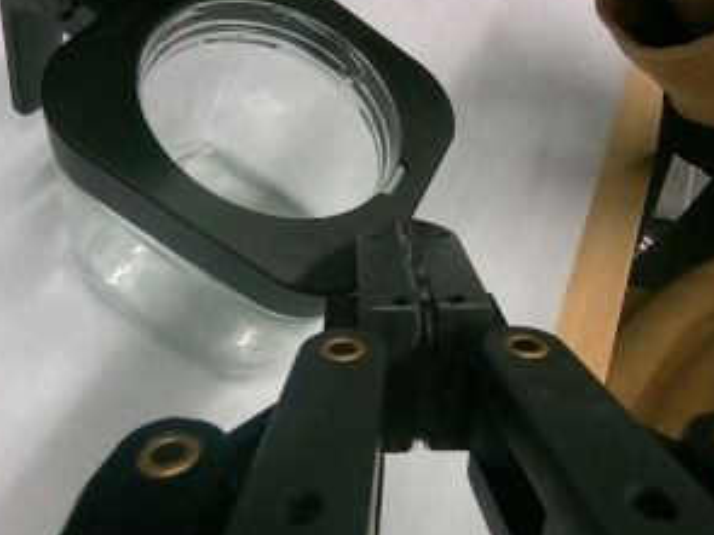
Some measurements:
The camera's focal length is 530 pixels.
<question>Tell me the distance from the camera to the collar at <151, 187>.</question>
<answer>9.4 cm</answer>
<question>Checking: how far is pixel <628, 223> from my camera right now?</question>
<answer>27.9 cm</answer>
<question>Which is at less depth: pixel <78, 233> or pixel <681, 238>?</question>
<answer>Pixel <78, 233></answer>
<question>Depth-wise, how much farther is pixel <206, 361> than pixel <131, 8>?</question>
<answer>5.8 cm</answer>
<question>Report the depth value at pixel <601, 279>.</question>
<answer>25.3 cm</answer>
